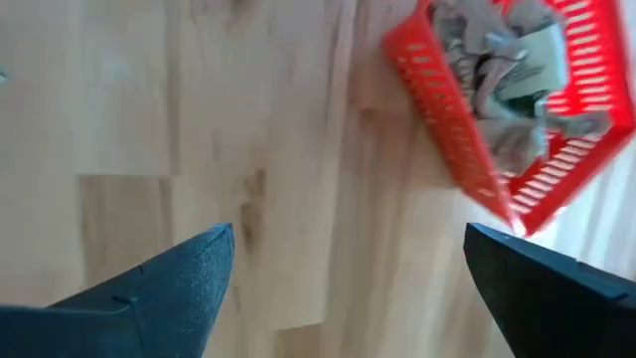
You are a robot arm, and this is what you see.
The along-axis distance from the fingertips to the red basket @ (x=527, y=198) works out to 0.092 meters.
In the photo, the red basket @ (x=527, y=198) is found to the right of the gripper.
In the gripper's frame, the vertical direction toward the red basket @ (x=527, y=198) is down.
